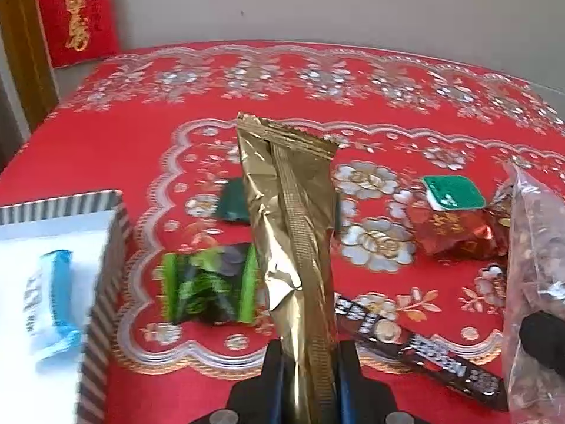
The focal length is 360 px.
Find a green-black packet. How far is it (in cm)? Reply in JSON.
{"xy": [210, 288], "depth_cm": 20.0}
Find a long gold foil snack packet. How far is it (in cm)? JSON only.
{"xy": [295, 249], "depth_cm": 11.4}
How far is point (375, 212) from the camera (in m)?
0.292
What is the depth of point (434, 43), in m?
0.577
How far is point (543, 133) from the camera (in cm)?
44.5
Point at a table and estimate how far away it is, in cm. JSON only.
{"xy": [431, 120], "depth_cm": 41.1}
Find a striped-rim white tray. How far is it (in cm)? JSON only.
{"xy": [101, 297], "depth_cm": 18.6}
